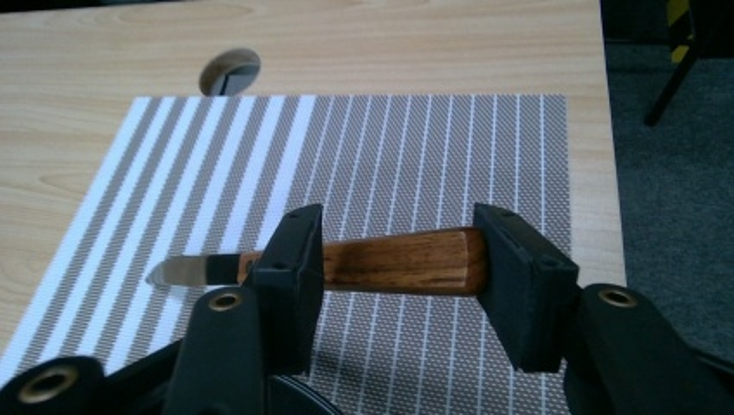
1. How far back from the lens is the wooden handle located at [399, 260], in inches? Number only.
3.8
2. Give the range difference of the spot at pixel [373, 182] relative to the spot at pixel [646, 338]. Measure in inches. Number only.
6.2
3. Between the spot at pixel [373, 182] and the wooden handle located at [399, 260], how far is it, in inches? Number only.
4.8
